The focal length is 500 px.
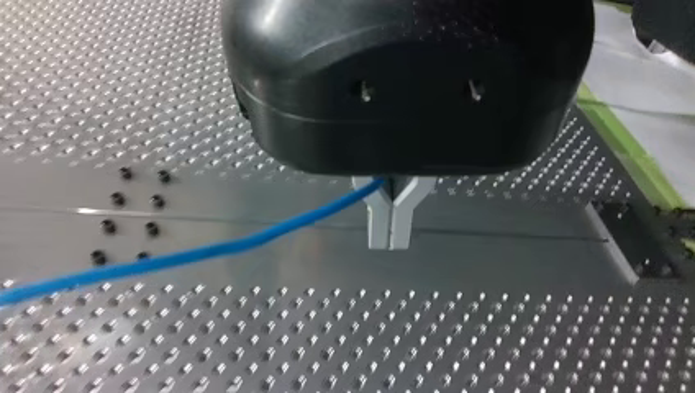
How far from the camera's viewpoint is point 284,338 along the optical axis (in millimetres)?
340

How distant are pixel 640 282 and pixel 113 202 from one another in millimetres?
456

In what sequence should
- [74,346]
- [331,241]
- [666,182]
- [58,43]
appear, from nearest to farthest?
[74,346], [331,241], [58,43], [666,182]

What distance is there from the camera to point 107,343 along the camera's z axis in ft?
1.03

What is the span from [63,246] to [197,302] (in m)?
0.11

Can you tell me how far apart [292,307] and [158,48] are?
0.37m

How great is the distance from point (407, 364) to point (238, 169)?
22.8cm

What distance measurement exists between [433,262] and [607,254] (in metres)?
0.18

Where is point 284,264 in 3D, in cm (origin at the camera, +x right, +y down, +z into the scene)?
(-5.3, 4.1, 38.4)

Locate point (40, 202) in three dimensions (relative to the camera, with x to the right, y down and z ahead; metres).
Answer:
(-0.238, -0.007, 0.380)

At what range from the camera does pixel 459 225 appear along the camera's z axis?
0.46 metres

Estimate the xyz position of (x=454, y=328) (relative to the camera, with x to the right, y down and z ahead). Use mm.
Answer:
(76, 87, 374)

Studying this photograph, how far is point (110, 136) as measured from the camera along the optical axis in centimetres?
44.7

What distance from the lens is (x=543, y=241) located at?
1.522ft

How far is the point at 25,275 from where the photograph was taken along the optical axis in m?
0.33

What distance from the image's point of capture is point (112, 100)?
0.49 metres

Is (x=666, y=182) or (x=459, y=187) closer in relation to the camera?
(x=459, y=187)

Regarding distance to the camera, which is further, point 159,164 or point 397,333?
point 159,164

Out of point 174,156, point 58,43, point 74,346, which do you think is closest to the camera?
point 74,346

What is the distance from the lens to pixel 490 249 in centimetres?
44.2

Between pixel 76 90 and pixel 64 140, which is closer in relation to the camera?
pixel 64 140

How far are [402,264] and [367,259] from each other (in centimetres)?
2.9

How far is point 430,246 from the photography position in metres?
0.43
